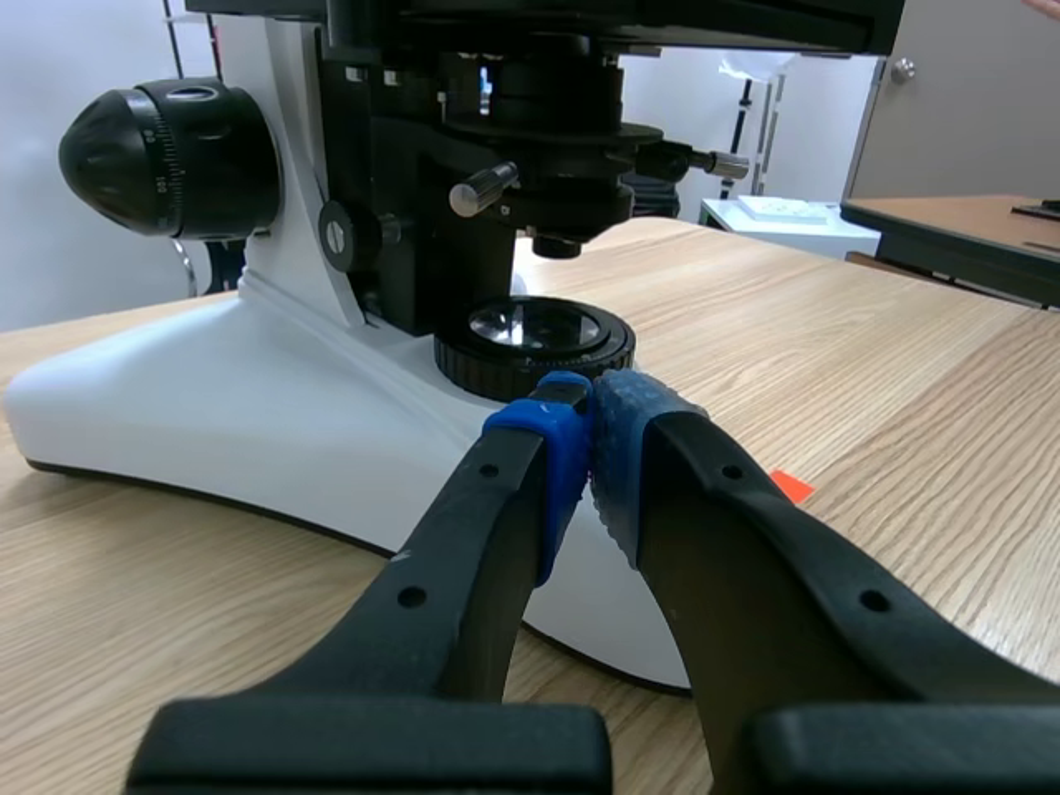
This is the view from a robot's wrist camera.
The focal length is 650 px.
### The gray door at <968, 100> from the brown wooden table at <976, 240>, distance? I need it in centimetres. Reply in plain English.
Roughly 207.8 cm.

